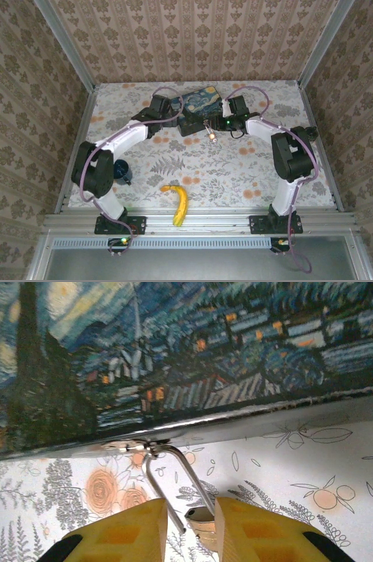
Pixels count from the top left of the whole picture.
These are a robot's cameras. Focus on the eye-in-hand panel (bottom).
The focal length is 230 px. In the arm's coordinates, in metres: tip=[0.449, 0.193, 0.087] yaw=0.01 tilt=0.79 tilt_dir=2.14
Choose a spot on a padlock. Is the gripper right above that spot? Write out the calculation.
Padlock: at (202, 522)
Spot straight below the gripper: (237, 492)
Offset right in the image ≈ -0.016 m
Offset up in the image ≈ -0.016 m
Image right, in the arm's axes = (cos(yaw), sin(yaw)) = (cos(0.01), sin(0.01)) = (1.000, 0.010)
Image up, in the arm's axes = (-sin(yaw), cos(yaw)) = (-0.010, 1.000)
Move = offset right × image right + offset up × image up = -0.016 × (1.000, 0.010) + (-0.016) × (-0.010, 1.000) = (-0.016, -0.016) m
Goal = tip + move = (0.449, 0.193) + (-0.016, -0.016) = (0.433, 0.177) m
Distance to move = √((-0.016)² + (-0.016)²) = 0.023 m
Lined up (within 0.02 m)? 0.023 ≥ 0.02, so no
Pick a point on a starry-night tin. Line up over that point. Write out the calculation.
Starry-night tin: at (174, 339)
Spot straight below the gripper: (237, 492)
Offset right in the image ≈ 0.006 m (measured in the arm's xy plane; from this camera angle, the point appears left of the landing spot)
Offset up in the image ≈ 0.064 m
Image right, in the arm's axes = (cos(yaw), sin(yaw)) = (cos(0.01), sin(0.01)) = (1.000, 0.010)
Image up, in the arm's axes = (-sin(yaw), cos(yaw)) = (-0.010, 1.000)
Move = offset right × image right + offset up × image up = 0.006 × (1.000, 0.010) + 0.064 × (-0.010, 1.000) = (0.005, 0.064) m
Goal = tip + move = (0.449, 0.193) + (0.005, 0.064) = (0.454, 0.257) m
Distance to move = √(0.005² + 0.064²) = 0.064 m
Lined up before the move (within 0.02 m)? 0.064 ≥ 0.02, so no
